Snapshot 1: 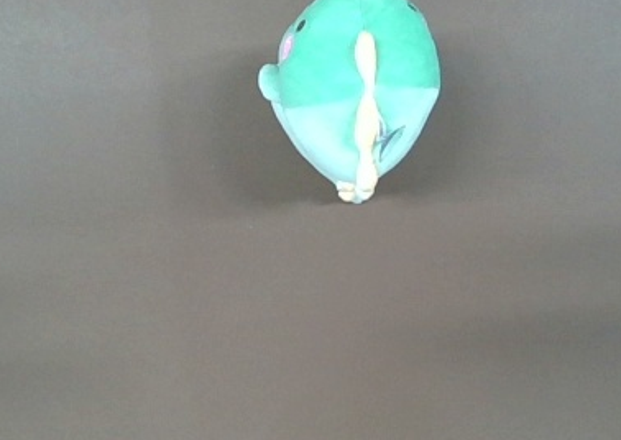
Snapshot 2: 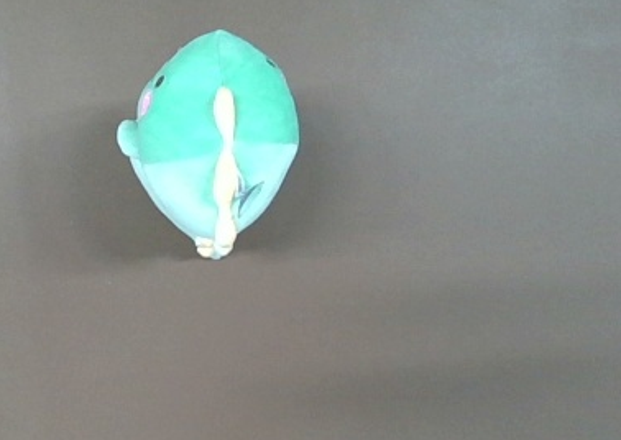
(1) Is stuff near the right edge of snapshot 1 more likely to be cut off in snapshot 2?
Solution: no
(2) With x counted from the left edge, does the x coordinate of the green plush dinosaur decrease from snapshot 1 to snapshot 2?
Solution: yes
